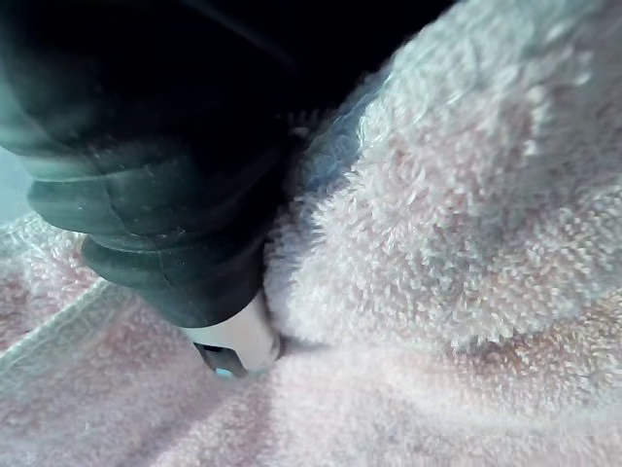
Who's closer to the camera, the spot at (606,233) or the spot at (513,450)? The spot at (606,233) is closest.
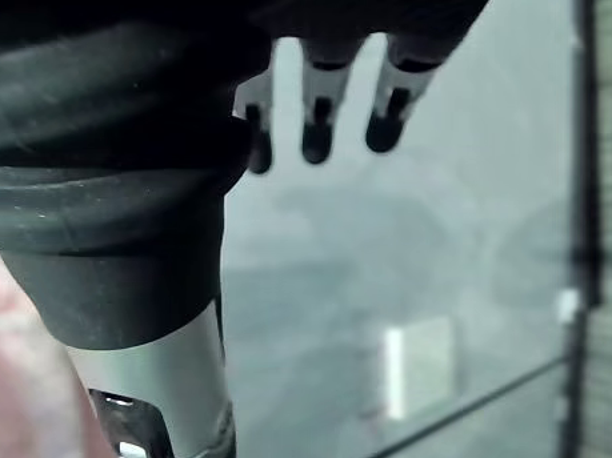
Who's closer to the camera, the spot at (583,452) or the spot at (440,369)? The spot at (440,369) is closest.
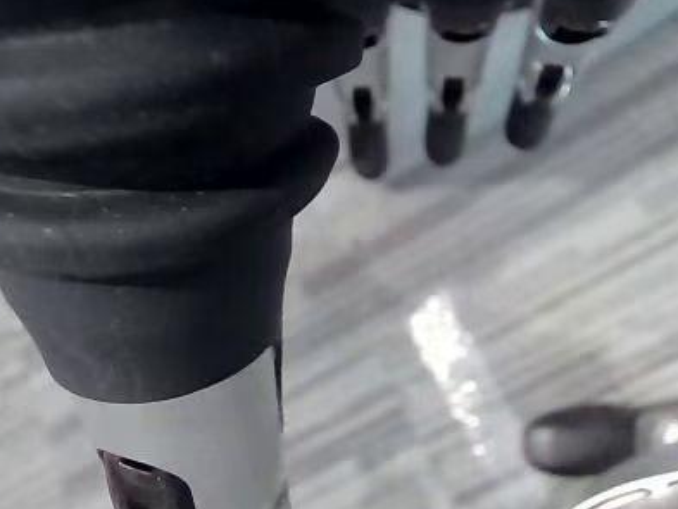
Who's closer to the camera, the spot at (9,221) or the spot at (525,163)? The spot at (9,221) is closest.
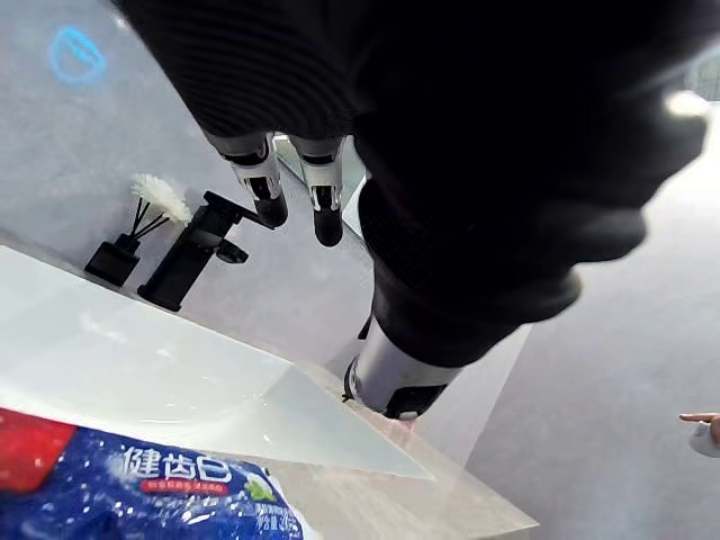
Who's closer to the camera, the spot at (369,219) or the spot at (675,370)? The spot at (369,219) is closest.
